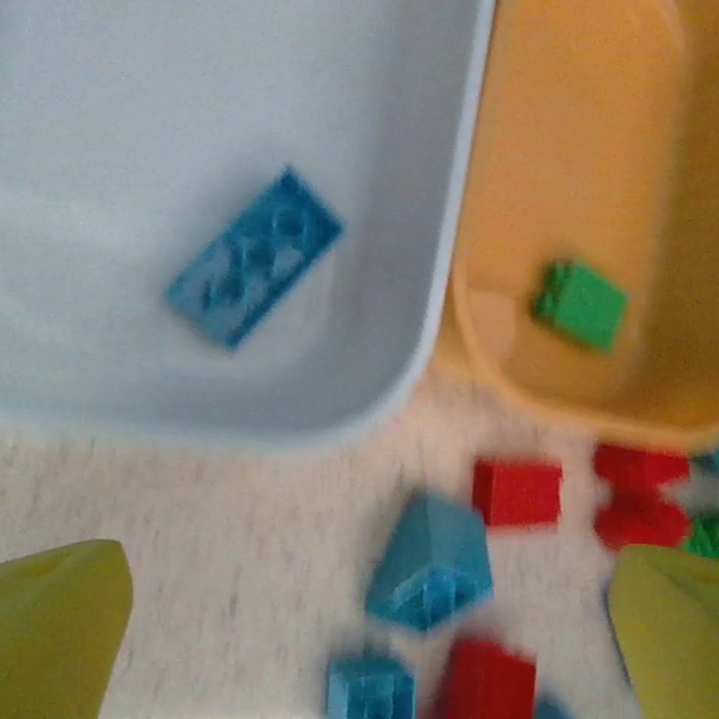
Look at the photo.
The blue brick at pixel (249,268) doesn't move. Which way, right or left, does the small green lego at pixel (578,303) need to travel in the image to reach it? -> left
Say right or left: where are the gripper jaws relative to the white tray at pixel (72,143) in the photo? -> right
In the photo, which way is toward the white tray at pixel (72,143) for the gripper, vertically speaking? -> up
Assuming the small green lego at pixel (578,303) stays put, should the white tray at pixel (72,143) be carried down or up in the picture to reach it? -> down
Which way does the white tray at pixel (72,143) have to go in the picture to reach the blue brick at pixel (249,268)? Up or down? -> down
